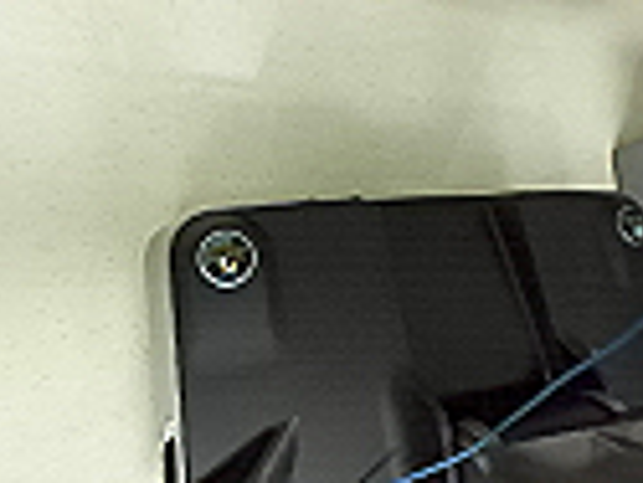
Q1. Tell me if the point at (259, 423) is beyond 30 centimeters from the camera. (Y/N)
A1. Y

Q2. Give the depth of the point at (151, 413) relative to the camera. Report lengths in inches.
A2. 26.3

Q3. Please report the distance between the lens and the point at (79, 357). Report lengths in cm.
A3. 66.2

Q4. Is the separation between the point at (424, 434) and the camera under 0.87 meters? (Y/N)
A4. Y

